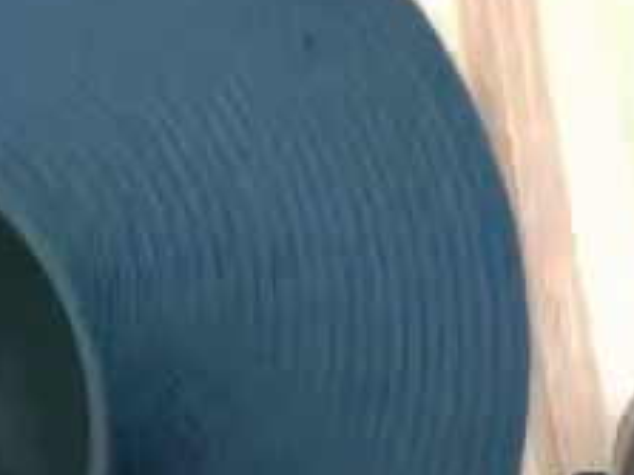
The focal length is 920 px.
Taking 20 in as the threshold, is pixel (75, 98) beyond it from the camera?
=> Nope.
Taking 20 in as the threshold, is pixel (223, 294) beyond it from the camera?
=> Nope.
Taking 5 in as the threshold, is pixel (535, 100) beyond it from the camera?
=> Yep.
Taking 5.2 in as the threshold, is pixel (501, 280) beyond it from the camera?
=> Yep.
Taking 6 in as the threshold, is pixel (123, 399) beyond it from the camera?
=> Yep.
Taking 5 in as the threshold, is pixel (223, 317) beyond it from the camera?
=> Yep.
